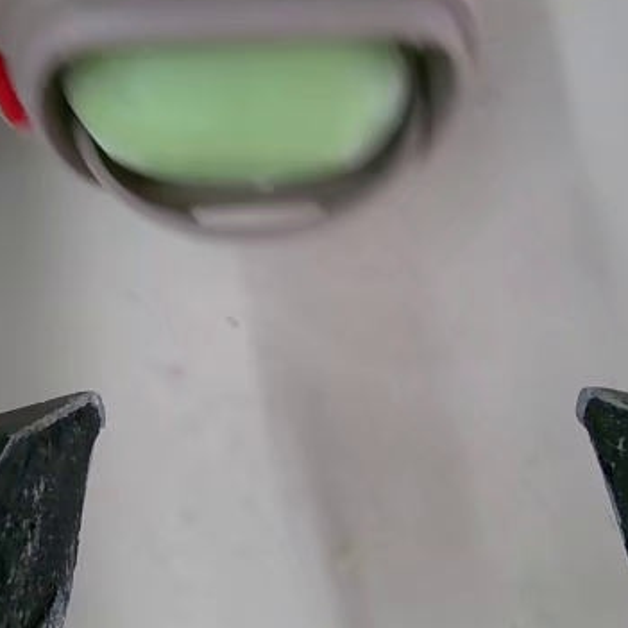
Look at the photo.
<question>please estimate depth for the green soap bar
Answer in centimetres.</question>
<answer>9.4</answer>
<question>what length is the green soap bar
Answer in centimetres.</question>
<answer>4.7</answer>
